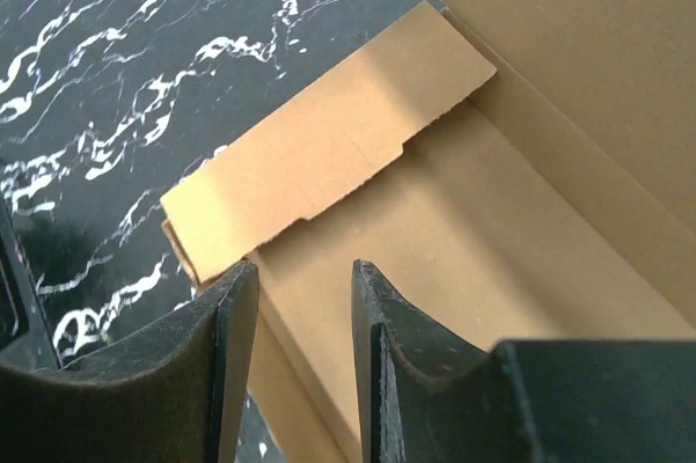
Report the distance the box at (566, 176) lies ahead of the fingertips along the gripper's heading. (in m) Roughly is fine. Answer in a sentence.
The forward offset of the box at (566, 176) from the gripper's fingertips along the approach axis is 0.09 meters.

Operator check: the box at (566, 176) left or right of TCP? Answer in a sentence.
Measured against the claw, the box at (566, 176) lies right.

